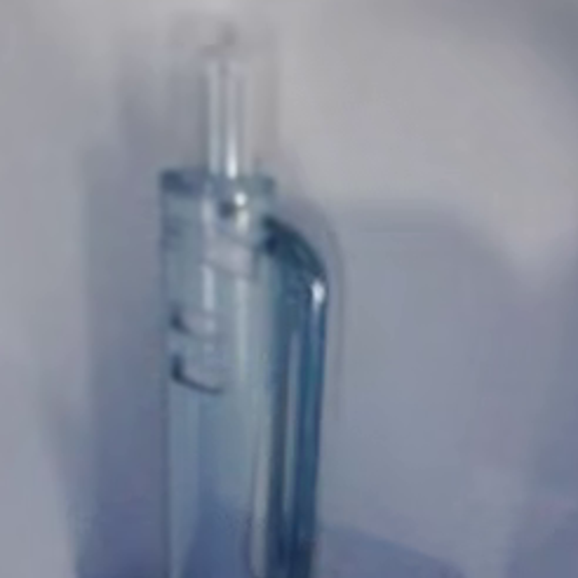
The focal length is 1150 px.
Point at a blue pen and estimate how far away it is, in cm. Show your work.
Pixel: (247, 283)
Endpoints: (167, 499), (313, 498)
Apparent size = sqrt((313 - 167)**2 + (499 - 498)**2) = 146 px
True size ~ 1.5 cm
Depth = focal length * true size / apparent size = 1150 * 1.5 / 146 = 11.8 cm
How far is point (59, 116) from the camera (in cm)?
11.0
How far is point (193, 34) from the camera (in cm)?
10.7
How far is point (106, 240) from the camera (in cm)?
11.3
